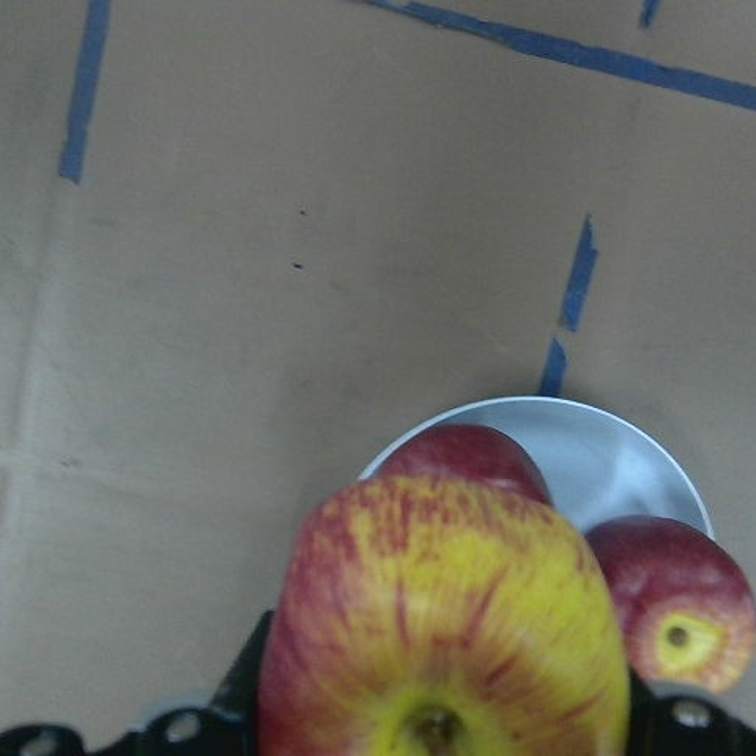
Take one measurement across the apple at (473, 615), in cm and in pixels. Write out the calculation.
Real size ~ 6.0 cm
Endpoints: (274, 615), (615, 615)
Size in pixels = 615 - 274 = 341 px
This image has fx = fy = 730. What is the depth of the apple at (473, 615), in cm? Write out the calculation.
Depth = focal length * real size / size in pixels = 730 * 6.0 / 341 = 12.8 cm
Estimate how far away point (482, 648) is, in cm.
11.7
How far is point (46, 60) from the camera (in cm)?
31.8
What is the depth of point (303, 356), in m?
0.339
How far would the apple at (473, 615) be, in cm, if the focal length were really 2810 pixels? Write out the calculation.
Depth = focal length * real size / size in pixels = 2810 * 6.0 / 341 = 49.4 cm
